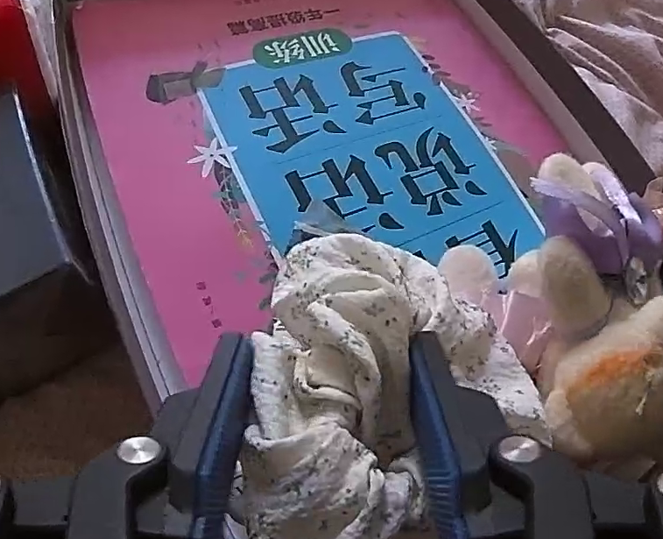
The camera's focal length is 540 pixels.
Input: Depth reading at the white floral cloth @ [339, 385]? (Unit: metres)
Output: 0.111 metres
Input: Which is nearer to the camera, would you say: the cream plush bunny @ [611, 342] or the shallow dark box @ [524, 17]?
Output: the cream plush bunny
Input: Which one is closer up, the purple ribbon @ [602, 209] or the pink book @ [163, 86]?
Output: the purple ribbon
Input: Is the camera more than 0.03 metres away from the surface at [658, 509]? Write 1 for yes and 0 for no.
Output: 1
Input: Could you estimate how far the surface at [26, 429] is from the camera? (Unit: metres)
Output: 0.160 metres
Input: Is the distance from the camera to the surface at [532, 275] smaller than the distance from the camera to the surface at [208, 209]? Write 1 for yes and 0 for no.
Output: 1
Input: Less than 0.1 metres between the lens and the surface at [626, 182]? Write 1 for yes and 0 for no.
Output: 0
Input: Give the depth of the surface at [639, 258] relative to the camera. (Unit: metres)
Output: 0.148 metres
